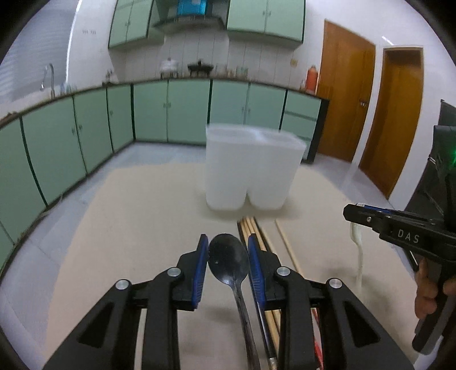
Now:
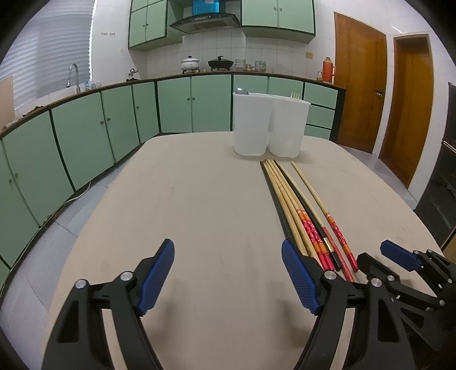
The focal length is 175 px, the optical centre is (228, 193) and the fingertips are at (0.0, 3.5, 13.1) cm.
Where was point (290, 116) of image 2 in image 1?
[277, 164]
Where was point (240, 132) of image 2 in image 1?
[214, 181]
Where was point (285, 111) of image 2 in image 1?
[271, 159]
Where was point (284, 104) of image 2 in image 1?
[270, 151]
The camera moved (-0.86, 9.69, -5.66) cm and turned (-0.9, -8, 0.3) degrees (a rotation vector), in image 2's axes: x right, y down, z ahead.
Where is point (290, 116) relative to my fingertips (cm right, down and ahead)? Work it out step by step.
Same point in image 1: (277, 164)
Lens distortion: too large to triangulate
Estimated depth: about 28.8 cm
Right of the camera: about 11.6 cm
Down from the camera: about -14.4 cm
From the fingertips = (right, down, depth) - fingertips = (11.6, -14.4, 28.8) - (0.0, 3.5, 13.1) = (11.6, -17.9, 15.7) cm
Would the fingertips close on that exact spot? no
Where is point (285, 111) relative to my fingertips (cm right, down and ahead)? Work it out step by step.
Same point in image 1: (271, 159)
Lens distortion: too large to triangulate
Estimated depth: about 28.4 cm
Right of the camera: about 10.6 cm
Down from the camera: about -15.1 cm
From the fingertips = (right, down, depth) - fingertips = (10.6, -15.1, 28.4) - (0.0, 3.5, 13.1) = (10.6, -18.6, 15.3) cm
Would the fingertips close on that exact spot? no
